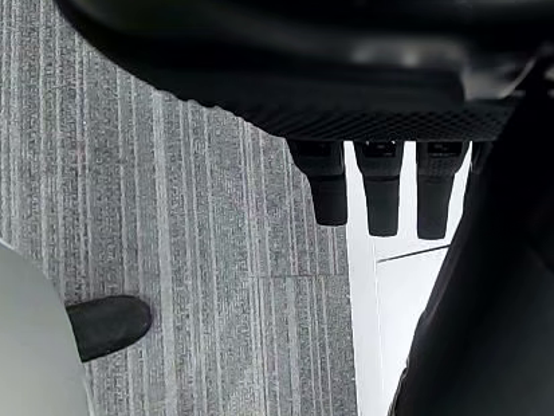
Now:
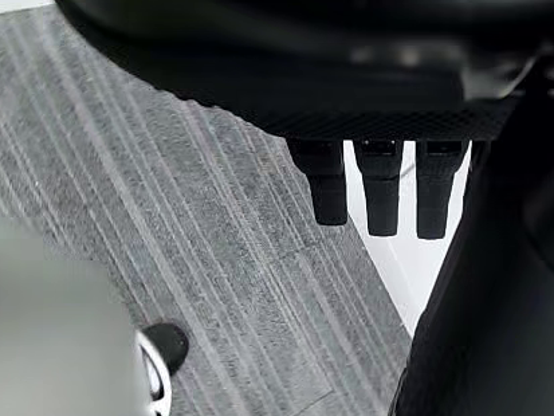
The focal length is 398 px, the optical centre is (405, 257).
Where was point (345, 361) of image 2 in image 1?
[288, 395]
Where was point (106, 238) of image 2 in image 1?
[124, 196]
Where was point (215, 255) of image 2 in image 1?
[215, 251]
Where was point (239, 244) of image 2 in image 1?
[241, 250]
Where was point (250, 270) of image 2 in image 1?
[240, 276]
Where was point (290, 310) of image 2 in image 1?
[259, 327]
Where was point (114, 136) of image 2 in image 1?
[176, 112]
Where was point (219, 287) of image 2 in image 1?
[205, 281]
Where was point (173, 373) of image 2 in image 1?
[125, 346]
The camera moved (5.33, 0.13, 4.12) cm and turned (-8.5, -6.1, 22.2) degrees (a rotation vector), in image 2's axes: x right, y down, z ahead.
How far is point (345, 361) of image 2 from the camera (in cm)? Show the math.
Same point in image 1: (288, 395)
Lens distortion: small
Without the rotation = (288, 395) rotated by (8.5, 6.1, -22.2) degrees = (382, 355)
Parallax in x = 382 - 345 = 37 px
Pixels from centre = 382 - 405 = -23 px
Depth = (focal length · move right - pixels from centre · move ahead) / parallax = (398 · 5.33 - (-23) · 4.12) / 37 = (2121.34 - (-94.76)) / 37 = 2216.1 / 37 = 59.9 cm
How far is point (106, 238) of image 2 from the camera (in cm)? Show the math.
Same point in image 1: (124, 196)
Lens distortion: small
Without the rotation = (124, 196) rotated by (8.5, 6.1, -22.2) degrees = (166, 240)
Parallax in x = 166 - 106 = 60 px
Pixels from centre = 166 - 405 = -239 px
Depth = (focal length · move right - pixels from centre · move ahead) / parallax = (398 · 5.33 - (-239) · 4.12) / 60 = (2121.34 - (-984.68)) / 60 = 3106.02 / 60 = 51.8 cm
